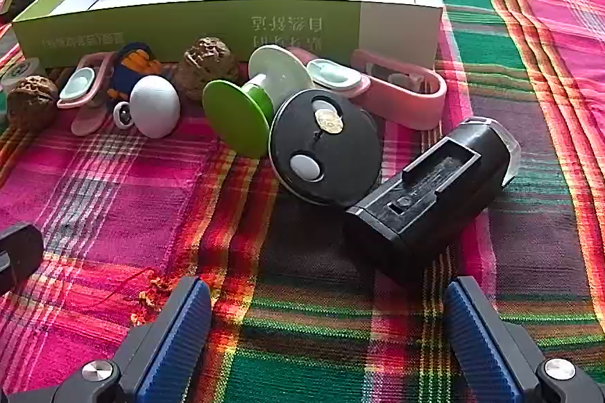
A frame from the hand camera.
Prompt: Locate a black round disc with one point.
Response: (325, 146)

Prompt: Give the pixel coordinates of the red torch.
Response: There isn't a red torch in this view.

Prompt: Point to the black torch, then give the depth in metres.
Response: (431, 191), 0.127 metres

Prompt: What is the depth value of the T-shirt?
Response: I can't see the T-shirt here.

